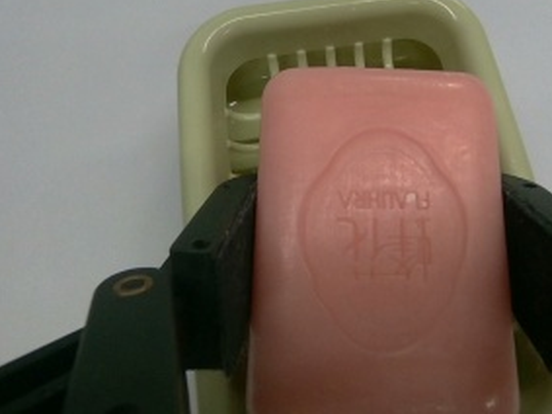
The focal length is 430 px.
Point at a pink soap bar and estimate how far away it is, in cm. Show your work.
Pixel: (381, 317)
Endpoints: (256, 241), (504, 241)
Size in the image = 504 − 256 = 248 px
Real size ≈ 4.7 cm
Depth = focal length × real size ÷ size in the image = 430 × 4.7 ÷ 248 = 8.1 cm
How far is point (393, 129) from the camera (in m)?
0.083
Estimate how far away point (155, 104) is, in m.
0.145
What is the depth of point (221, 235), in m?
0.071
